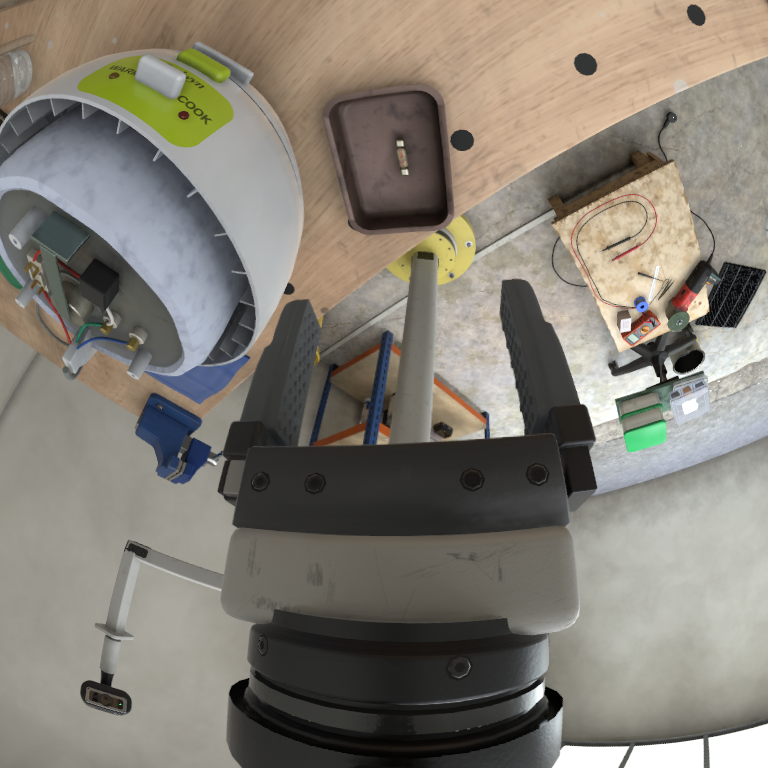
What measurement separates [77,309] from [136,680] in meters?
1.359

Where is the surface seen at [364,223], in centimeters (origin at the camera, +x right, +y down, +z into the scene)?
(-1.7, -13.7, 28.1)

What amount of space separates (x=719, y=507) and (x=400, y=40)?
382.5 centimetres

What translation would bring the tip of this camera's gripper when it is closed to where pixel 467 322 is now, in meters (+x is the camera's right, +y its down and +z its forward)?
(0.367, -0.247, 1.422)

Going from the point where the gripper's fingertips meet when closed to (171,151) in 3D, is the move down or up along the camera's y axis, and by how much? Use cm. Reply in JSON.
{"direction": "up", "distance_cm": 7.5}

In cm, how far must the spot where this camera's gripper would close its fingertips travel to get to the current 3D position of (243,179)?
11.4

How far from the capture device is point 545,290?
1.333 m

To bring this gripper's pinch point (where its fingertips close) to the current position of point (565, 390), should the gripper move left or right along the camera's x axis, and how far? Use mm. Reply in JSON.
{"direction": "right", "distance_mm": 39}

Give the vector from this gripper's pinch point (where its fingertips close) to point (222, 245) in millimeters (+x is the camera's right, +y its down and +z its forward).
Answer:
(-103, -53, 57)

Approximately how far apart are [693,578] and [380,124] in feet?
12.284

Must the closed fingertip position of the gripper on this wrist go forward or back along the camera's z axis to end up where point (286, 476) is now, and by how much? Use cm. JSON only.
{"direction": "back", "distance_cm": 5.5}

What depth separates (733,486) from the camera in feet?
6.640

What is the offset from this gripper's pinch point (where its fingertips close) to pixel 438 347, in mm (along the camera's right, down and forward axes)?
(257, -148, 1582)

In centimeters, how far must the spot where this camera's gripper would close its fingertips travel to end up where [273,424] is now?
6.4

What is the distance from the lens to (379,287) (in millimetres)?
1456

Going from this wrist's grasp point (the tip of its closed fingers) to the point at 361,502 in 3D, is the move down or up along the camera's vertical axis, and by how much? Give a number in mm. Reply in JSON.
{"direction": "down", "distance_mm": 52}

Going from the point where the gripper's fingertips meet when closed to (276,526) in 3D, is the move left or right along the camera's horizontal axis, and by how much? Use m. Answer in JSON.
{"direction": "left", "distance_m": 0.030}

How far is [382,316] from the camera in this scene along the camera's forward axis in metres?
1.571

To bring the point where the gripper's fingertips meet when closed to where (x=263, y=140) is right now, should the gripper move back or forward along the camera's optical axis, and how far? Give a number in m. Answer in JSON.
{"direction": "forward", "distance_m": 0.035}

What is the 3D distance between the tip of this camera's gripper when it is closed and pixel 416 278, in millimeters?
991
